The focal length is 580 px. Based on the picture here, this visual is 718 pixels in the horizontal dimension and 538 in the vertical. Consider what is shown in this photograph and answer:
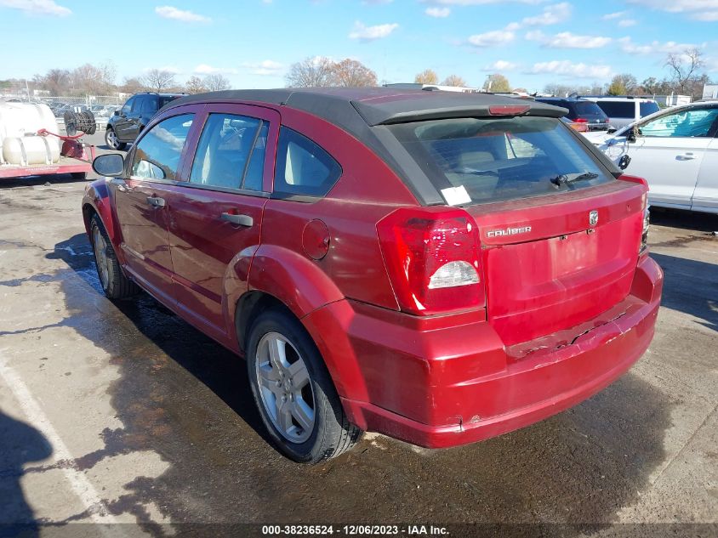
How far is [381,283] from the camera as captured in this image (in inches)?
89.2

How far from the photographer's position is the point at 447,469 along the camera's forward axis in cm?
290

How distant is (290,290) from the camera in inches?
102

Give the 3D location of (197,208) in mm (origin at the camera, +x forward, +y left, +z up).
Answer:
(3395, 948, 355)

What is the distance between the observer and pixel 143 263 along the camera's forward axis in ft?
14.2

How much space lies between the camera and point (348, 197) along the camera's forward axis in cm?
249

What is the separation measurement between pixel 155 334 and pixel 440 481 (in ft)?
9.00

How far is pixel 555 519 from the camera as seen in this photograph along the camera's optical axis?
8.30 feet

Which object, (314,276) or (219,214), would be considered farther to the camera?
(219,214)

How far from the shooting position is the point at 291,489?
2733 mm

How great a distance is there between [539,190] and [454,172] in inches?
17.1

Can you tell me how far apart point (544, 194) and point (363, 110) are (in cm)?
90

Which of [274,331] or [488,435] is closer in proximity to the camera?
[488,435]

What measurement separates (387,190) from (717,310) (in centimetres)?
405

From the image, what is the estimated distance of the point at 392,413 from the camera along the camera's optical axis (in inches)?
92.3

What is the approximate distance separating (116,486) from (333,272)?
1.51m

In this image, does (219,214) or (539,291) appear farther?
(219,214)

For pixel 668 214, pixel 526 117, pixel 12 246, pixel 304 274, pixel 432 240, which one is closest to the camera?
pixel 432 240

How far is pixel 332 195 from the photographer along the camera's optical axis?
8.40 feet

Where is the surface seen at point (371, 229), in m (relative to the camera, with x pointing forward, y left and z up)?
(2.29, -0.05, 0.16)

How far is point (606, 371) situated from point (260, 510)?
1697mm

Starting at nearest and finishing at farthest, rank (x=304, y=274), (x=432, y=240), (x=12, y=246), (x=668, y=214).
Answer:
(x=432, y=240) < (x=304, y=274) < (x=12, y=246) < (x=668, y=214)

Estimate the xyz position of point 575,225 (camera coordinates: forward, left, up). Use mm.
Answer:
(2501, -939, 188)
